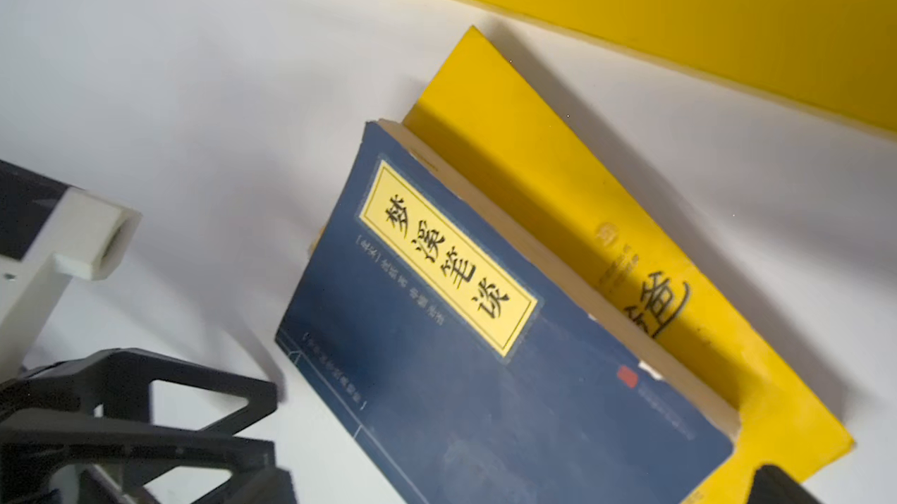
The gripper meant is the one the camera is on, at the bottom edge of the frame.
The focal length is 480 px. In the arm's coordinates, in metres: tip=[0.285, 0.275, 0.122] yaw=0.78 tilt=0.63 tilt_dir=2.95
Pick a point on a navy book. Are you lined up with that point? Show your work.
Navy book: at (535, 425)
Going straight down, the gripper lands at: (605, 383)
Offset right in the image ≈ -0.030 m
Offset up in the image ≈ -0.020 m
Image right, in the arm's axes = (cos(yaw), sin(yaw)) = (cos(0.78), sin(0.78)) = (0.711, 0.703)
Image up, in the arm's axes = (-sin(yaw), cos(yaw)) = (-0.703, 0.711)
Move = offset right × image right + offset up × image up = -0.030 × (0.711, 0.703) + (-0.020) × (-0.703, 0.711) = (-0.007, -0.035) m
New position = tip + move = (0.285, 0.275) + (-0.007, -0.035) = (0.278, 0.240) m
Length of the move = √((-0.007)² + (-0.035)²) = 0.036 m
Lined up (within 0.02 m)? 0.036 ≥ 0.02, so no
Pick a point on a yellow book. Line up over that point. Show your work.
Yellow book: at (530, 164)
Going straight down, the gripper lands at: (605, 383)
Offset right in the image ≈ -0.035 m
Offset up in the image ≈ 0.080 m
Image right, in the arm's axes = (cos(yaw), sin(yaw)) = (cos(0.78), sin(0.78)) = (0.711, 0.703)
Image up, in the arm's axes = (-sin(yaw), cos(yaw)) = (-0.703, 0.711)
Move = offset right × image right + offset up × image up = -0.035 × (0.711, 0.703) + 0.080 × (-0.703, 0.711) = (-0.081, 0.032) m
New position = tip + move = (0.285, 0.275) + (-0.081, 0.032) = (0.204, 0.307) m
Length of the move = √((-0.081)² + 0.032²) = 0.087 m
Lined up before moving (within 0.02 m)? 0.087 ≥ 0.02, so no
